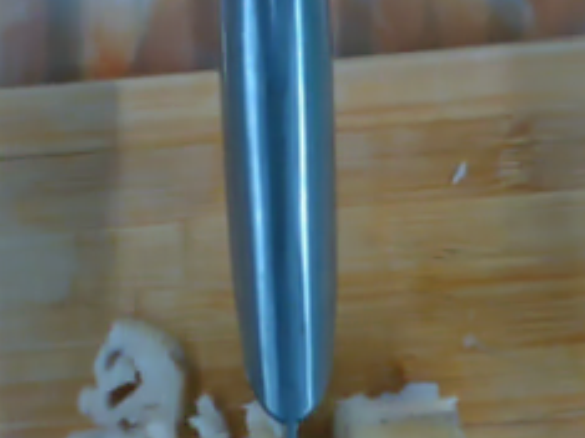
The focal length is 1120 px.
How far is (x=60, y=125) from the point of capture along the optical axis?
0.297 m

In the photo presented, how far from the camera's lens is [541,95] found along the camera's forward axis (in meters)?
0.290

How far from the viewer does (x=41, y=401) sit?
304 millimetres

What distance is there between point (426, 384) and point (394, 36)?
95 mm

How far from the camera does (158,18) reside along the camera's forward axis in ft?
1.017

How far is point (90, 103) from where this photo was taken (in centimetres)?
29.6

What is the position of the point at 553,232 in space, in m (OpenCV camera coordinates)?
(0.068, 0.004, 0.293)

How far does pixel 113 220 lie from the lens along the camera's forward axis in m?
0.299

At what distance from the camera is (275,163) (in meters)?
0.158

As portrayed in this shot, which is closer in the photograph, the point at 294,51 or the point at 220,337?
the point at 294,51

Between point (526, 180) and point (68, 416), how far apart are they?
0.138 metres

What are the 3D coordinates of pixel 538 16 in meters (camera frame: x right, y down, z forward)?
(0.067, -0.055, 0.304)

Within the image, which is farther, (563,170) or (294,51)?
(563,170)

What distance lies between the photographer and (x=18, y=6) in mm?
312

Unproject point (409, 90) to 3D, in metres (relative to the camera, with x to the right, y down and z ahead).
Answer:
(0.030, -0.033, 0.291)

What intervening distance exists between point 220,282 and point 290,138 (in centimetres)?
14.5

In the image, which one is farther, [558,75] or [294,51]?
[558,75]

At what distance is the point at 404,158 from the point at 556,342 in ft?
0.207

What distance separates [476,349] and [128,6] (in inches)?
5.24

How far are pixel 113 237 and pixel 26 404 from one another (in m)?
0.051

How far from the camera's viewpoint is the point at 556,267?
0.963ft
